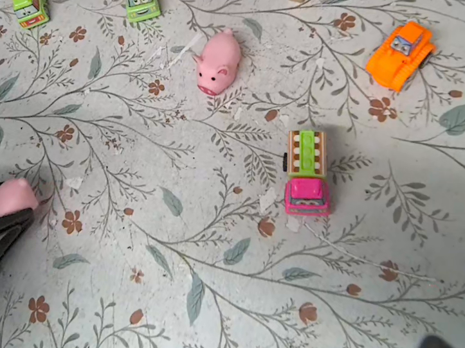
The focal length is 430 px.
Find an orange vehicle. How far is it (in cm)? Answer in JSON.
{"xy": [408, 48], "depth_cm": 29.4}
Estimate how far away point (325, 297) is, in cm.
27.9
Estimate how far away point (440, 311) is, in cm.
26.0
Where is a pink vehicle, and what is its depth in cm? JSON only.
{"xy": [305, 158], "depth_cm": 28.2}
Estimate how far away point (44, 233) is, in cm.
34.9
